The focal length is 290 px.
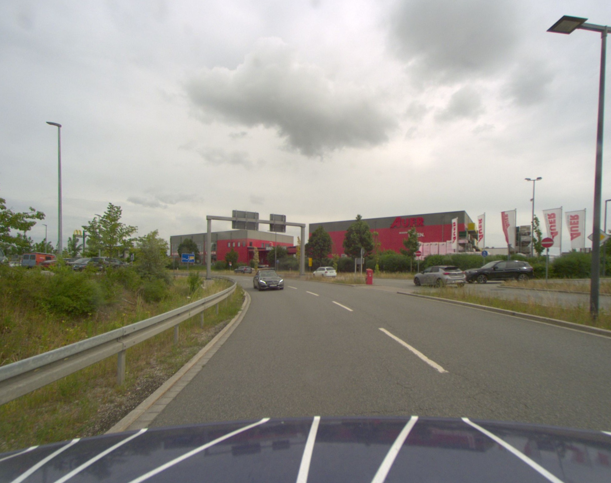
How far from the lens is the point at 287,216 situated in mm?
35335

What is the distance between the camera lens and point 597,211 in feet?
21.3

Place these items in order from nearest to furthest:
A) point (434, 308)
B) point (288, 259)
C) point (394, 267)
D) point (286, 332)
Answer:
point (286, 332)
point (434, 308)
point (394, 267)
point (288, 259)

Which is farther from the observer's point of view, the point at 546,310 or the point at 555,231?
the point at 555,231

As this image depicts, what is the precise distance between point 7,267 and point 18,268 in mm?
290

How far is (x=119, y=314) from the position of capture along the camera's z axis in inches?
578

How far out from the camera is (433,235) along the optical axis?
55586mm

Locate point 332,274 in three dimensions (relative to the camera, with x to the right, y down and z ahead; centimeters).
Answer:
(330, 393, 3381)

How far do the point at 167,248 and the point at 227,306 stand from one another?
23381mm

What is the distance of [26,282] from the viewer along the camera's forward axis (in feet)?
38.7

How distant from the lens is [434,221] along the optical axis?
55.7 m

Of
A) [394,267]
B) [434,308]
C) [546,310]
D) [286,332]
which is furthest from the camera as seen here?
[394,267]

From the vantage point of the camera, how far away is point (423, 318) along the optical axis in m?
8.19

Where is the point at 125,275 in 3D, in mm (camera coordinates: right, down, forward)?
(-12078, 2337, 19964)

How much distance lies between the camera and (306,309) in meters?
11.4

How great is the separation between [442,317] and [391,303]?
11.9 ft

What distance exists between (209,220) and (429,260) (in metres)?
25.9

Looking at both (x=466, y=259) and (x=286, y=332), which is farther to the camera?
(x=466, y=259)

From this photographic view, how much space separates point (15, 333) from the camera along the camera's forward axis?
9.46 meters

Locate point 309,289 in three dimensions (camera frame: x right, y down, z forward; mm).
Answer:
(389, 3488, 20394)

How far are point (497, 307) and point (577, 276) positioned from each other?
24476mm

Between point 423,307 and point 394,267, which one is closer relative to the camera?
point 423,307

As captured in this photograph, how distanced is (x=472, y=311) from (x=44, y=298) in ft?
53.7
